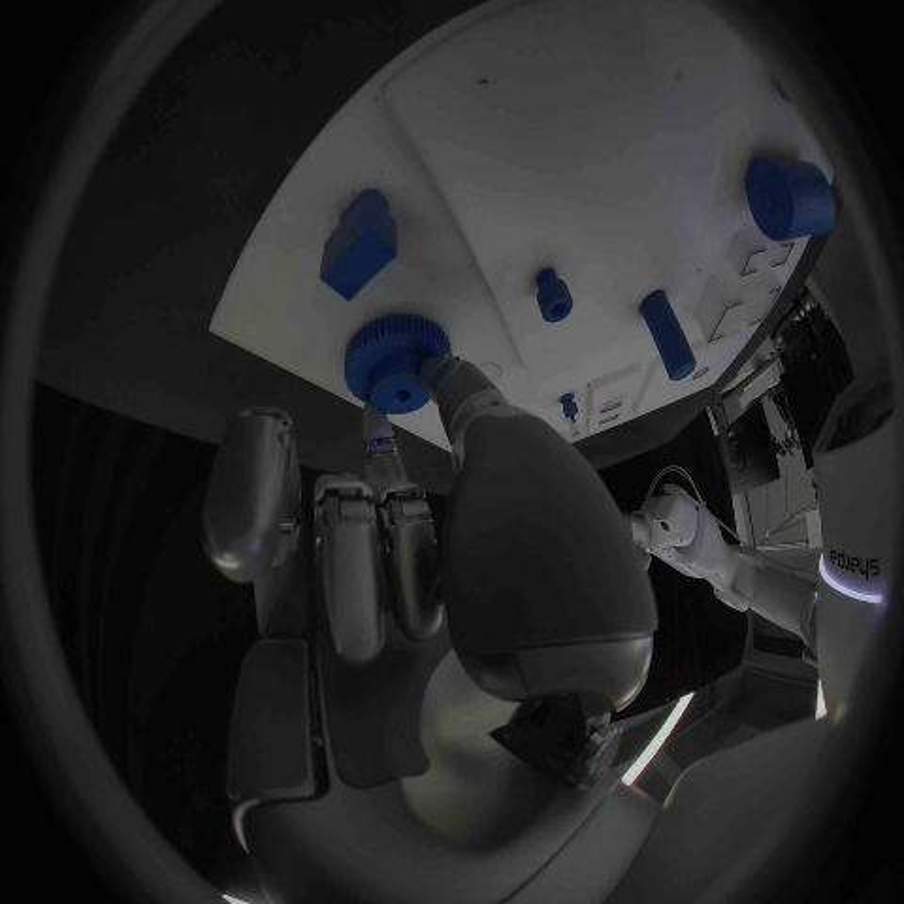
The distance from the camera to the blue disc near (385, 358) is 5 inches.
